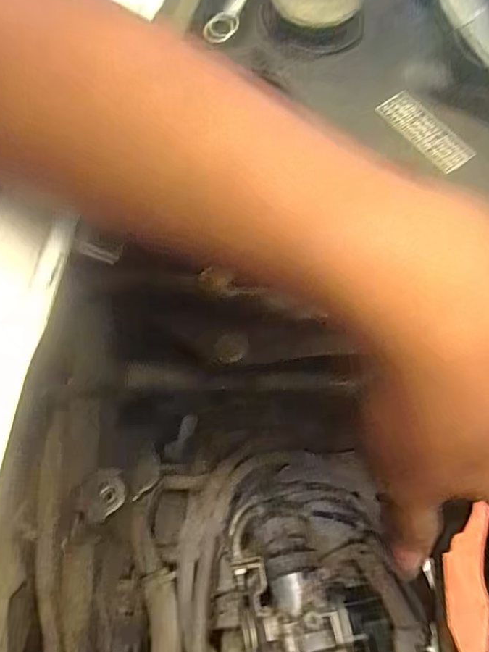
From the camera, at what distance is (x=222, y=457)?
1.470 ft

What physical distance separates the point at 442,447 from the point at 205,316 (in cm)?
15.2

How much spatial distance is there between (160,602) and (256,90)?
0.38 m

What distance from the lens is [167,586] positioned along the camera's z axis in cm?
38.7

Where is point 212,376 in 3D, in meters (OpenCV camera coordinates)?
(-0.020, 0.031, 0.288)

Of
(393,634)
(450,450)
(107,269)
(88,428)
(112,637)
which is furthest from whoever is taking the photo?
(112,637)

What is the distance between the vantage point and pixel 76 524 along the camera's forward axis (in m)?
0.26

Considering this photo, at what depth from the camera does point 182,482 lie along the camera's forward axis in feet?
1.42

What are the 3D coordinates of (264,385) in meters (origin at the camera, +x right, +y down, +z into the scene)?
(0.012, 0.037, 0.295)

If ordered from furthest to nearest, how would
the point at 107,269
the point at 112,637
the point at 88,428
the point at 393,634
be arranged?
the point at 112,637 > the point at 393,634 > the point at 88,428 > the point at 107,269

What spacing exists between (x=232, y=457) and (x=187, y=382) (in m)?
0.17

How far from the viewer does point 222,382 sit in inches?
11.47

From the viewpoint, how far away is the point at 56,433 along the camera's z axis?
0.28 meters

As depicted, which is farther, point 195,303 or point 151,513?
point 151,513

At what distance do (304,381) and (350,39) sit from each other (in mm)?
222

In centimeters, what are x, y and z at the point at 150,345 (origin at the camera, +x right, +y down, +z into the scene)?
(-5.7, 1.2, 28.0)

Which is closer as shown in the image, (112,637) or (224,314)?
(224,314)

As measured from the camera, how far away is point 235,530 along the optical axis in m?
0.39

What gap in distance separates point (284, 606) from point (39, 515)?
20.6 cm

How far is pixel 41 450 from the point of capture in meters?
0.28

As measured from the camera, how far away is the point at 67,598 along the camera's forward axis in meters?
0.28

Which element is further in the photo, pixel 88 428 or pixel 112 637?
pixel 112 637

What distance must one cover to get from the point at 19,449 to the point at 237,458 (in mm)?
212
